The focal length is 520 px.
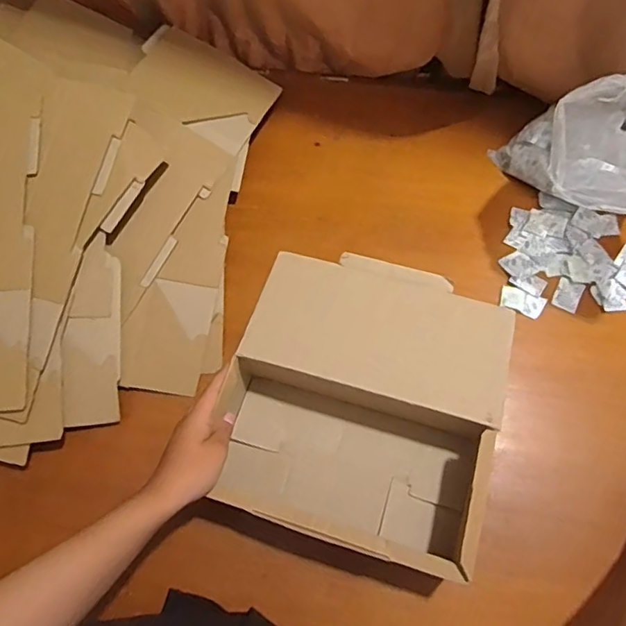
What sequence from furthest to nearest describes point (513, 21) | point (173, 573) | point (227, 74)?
point (227, 74)
point (513, 21)
point (173, 573)

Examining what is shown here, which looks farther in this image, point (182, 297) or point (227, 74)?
point (227, 74)

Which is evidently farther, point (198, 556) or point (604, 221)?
point (604, 221)

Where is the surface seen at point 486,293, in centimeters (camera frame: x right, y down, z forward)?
(21.1, -2.4, 64.0)

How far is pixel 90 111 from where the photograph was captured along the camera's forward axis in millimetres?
619

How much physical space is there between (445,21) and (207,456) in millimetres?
539

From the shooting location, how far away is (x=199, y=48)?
0.719 metres

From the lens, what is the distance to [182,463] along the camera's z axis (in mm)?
466

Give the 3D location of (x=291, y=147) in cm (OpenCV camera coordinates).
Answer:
(-3.0, -23.1, 73.1)

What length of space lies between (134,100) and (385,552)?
22.96 inches

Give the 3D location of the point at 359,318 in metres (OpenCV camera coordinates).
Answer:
(0.049, 0.006, 0.560)

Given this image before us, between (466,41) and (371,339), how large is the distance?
357 mm

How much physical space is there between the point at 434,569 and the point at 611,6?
599 mm

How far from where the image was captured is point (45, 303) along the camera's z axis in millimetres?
583

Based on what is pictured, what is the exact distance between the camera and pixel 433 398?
0.513 metres

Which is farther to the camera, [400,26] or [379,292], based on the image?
[400,26]

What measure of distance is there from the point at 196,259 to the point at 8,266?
0.677 ft

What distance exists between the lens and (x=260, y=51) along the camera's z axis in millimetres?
780

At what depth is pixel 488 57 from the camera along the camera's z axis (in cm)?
60.8

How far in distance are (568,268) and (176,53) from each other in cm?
58.1

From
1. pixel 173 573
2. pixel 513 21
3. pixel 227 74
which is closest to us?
pixel 173 573

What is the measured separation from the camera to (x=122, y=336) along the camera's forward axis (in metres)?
0.619

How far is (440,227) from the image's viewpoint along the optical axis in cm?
68.9
